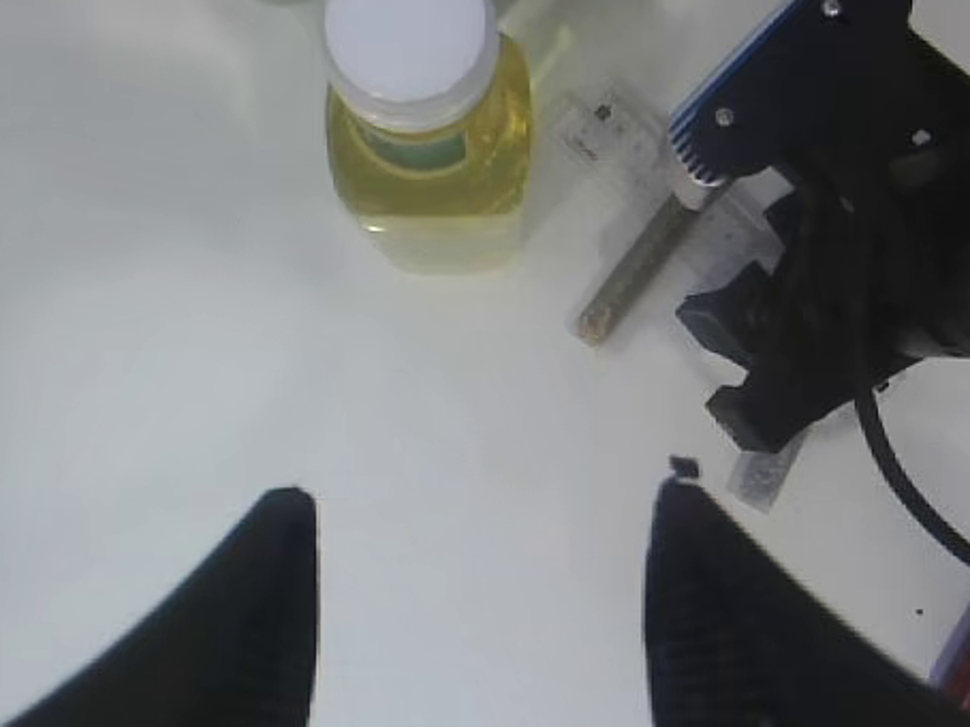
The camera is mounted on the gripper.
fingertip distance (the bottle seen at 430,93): 13.4 cm
